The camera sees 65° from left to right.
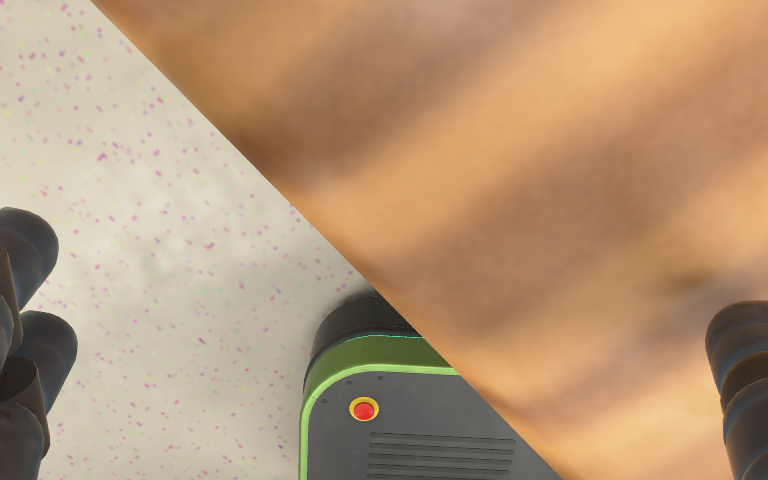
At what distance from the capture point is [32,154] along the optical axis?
1079mm

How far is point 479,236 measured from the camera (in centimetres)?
13.5

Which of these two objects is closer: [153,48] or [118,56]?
[153,48]

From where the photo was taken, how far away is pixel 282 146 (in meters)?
0.129

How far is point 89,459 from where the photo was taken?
1.347m

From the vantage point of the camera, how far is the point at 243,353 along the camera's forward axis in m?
1.240

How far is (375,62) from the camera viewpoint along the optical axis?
12.1 cm

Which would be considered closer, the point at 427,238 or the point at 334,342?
the point at 427,238

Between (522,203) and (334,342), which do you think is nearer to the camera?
(522,203)

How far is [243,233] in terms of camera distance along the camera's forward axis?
1.138 meters

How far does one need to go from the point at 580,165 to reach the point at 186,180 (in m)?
1.052

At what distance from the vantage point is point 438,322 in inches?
5.77

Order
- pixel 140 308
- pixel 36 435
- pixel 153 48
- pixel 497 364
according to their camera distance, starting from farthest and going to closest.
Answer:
pixel 140 308
pixel 497 364
pixel 153 48
pixel 36 435

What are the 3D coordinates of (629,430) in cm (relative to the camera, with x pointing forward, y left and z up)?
(15.6, -6.3, -4.9)

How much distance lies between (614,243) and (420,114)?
0.053m

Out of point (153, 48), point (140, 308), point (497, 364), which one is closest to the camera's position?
point (153, 48)

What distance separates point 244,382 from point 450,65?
4.045ft

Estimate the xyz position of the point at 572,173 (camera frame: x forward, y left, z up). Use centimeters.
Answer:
(13.0, -4.0, 1.4)

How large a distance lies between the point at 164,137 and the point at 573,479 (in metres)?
1.029

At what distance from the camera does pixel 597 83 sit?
12.2cm

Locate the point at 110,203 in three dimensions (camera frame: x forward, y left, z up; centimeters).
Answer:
(111.4, 50.3, 6.7)

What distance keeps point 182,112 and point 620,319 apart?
1.022 m

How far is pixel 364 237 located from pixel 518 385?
2.18 inches
